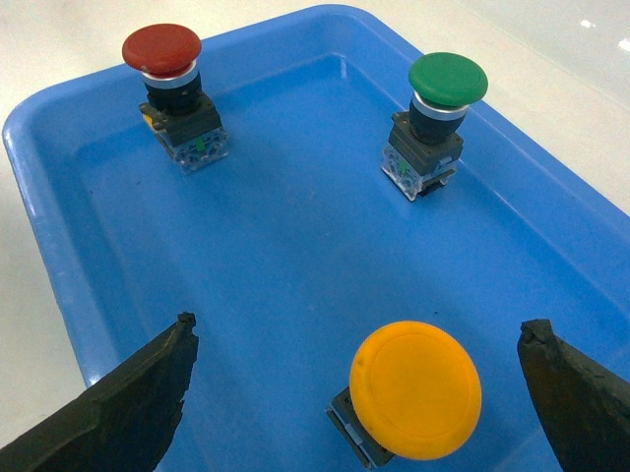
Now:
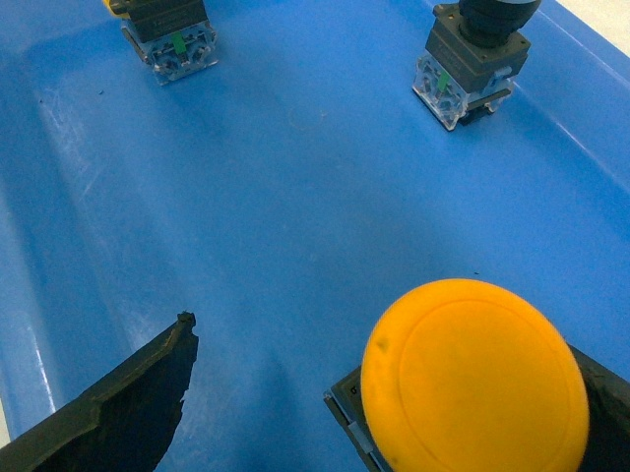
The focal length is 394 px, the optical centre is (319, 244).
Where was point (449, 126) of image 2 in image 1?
[411, 198]
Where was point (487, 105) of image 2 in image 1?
[439, 180]
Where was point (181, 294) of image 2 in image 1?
[212, 340]
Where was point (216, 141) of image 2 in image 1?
[230, 217]
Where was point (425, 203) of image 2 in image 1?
[395, 259]
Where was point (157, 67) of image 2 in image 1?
[182, 162]
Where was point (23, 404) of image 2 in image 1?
hidden
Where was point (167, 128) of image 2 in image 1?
[192, 209]
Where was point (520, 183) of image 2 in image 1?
[467, 240]
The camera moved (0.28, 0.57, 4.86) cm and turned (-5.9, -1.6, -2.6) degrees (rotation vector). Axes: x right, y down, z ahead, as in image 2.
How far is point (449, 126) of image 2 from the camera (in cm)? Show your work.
Same point in image 1: (411, 198)
Lens distortion: small
With the camera's turn undone = (411, 198) rotated by (5.9, 1.6, 2.6) degrees = (427, 160)
Shift in y = 160 - 126 = 34 px
Pixels from centre = 160 - 244 = -84 px
Depth = (focal length * move down - pixels from centre * move ahead) / shift = (394 * 0.57 - (-84) * 4.86) / 34 = (224.58 - (-408.24)) / 34 = 632.82 / 34 = 18.6 cm
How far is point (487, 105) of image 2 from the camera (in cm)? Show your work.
Same point in image 1: (439, 180)
Lens distortion: small
With the camera's turn undone = (439, 180) rotated by (5.9, 1.6, 2.6) degrees = (458, 143)
Shift in y = 143 - 105 = 38 px
Pixels from centre = 143 - 244 = -101 px
Depth = (focal length * move down - pixels from centre * move ahead) / shift = (394 * 0.57 - (-101) * 4.86) / 38 = (224.58 - (-490.86)) / 38 = 715.44 / 38 = 18.8 cm
